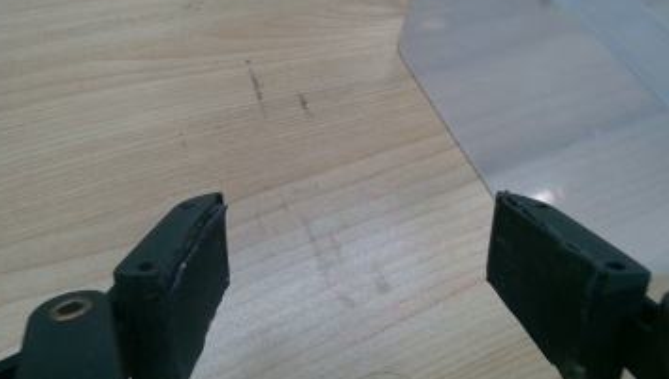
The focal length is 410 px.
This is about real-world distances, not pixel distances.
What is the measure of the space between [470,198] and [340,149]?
0.07 metres

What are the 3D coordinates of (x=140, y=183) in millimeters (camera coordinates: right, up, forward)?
(-89, 3, 183)

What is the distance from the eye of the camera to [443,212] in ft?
0.62

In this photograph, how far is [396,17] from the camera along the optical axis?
0.25 metres

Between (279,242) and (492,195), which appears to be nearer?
(279,242)

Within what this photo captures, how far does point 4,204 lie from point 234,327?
0.384 ft

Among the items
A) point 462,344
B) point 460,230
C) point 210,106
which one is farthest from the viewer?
point 210,106

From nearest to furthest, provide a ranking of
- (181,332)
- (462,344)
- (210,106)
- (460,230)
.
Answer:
(181,332)
(462,344)
(460,230)
(210,106)

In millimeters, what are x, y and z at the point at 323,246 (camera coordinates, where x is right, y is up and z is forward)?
(-5, -25, 177)

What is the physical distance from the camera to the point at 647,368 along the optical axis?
2.63 inches

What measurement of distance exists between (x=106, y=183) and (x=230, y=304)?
8.2 centimetres

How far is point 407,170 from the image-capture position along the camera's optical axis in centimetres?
20.0

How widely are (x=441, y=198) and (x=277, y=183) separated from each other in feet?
0.25

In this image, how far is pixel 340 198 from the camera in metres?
0.19

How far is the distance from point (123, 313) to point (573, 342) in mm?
80

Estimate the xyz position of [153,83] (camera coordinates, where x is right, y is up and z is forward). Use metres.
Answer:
(-0.095, 0.056, 0.212)

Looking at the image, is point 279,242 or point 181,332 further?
point 279,242

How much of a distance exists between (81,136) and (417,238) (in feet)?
0.54

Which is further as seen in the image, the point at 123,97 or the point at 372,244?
the point at 123,97

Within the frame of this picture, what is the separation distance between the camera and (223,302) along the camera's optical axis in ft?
0.53

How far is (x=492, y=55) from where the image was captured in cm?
17.4

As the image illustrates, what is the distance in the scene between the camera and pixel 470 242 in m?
0.18

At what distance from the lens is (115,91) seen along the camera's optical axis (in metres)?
0.21
